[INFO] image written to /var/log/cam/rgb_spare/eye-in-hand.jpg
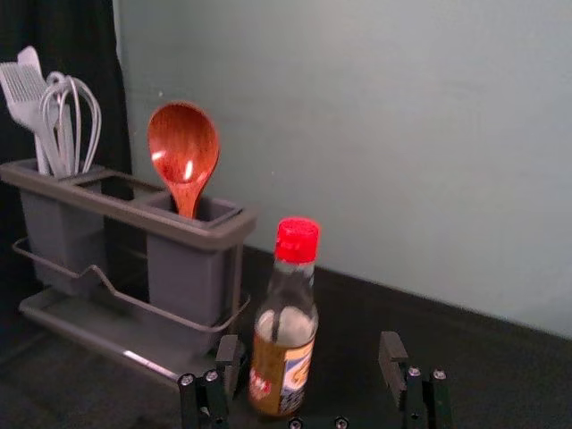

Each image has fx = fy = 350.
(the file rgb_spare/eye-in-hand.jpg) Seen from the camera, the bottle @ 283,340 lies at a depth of 250 millimetres.
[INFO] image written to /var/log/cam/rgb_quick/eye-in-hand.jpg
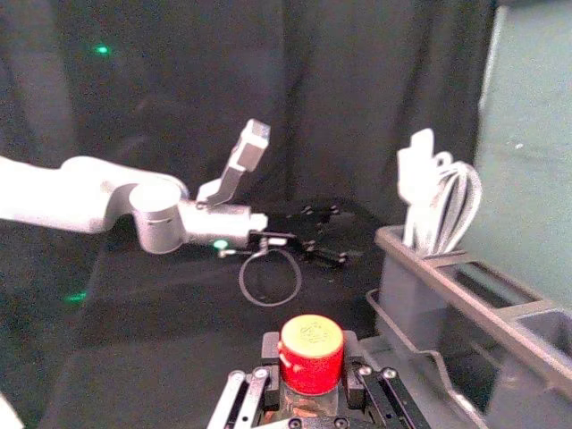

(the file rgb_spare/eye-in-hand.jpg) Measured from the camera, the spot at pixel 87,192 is 275 millimetres away.
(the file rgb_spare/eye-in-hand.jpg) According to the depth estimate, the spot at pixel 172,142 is 283 millimetres from the camera.
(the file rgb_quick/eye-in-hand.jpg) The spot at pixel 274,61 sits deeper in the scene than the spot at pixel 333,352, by 631 millimetres.
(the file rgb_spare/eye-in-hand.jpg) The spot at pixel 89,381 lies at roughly 304 millimetres from the camera.
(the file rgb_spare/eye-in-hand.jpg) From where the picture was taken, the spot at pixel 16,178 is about 298 millimetres away.
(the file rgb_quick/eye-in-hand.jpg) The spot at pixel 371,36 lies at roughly 817 millimetres from the camera.
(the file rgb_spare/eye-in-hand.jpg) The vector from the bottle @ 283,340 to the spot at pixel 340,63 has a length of 618 millimetres.
